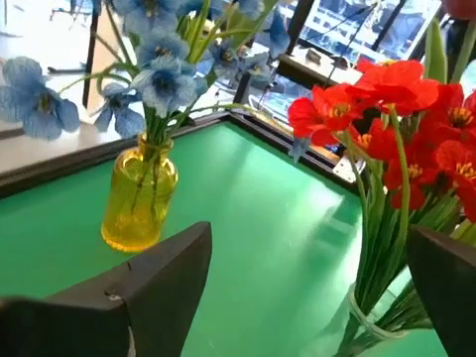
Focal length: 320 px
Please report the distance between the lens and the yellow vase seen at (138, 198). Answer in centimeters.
31.9cm

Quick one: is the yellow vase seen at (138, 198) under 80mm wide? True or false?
True

